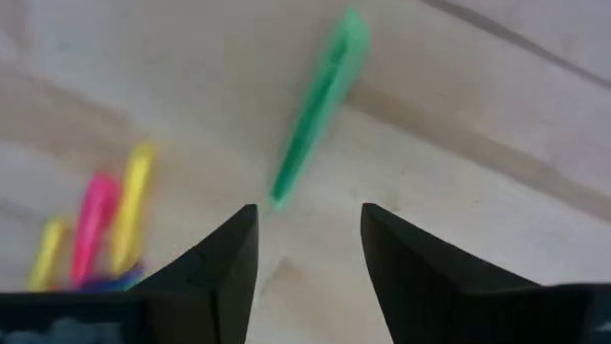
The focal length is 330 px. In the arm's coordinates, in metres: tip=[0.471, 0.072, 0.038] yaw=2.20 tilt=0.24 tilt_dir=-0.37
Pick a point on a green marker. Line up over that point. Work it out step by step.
Green marker: pixel (344, 55)
Going straight down, the gripper lands at: (329, 161)
Offset right in the picture ≈ 0.003 m
Offset up in the picture ≈ 0.046 m
Picture right, in the arm's axes = (cos(yaw), sin(yaw)) = (cos(2.20), sin(2.20)) = (-0.589, 0.808)
Picture up, in the arm's axes = (-sin(yaw), cos(yaw)) = (-0.808, -0.589)
Move = offset right * picture right + offset up * picture up = 0.003 * (-0.589, 0.808) + 0.046 * (-0.808, -0.589) = (-0.039, -0.025) m
Goal = tip + move = (0.471, 0.072) + (-0.039, -0.025) = (0.432, 0.047) m
Length of the move = sqrt((-0.039)^2 + (-0.025)^2) = 0.046 m
Already lined up (within 0.02 m)? 0.046 >= 0.02, so no
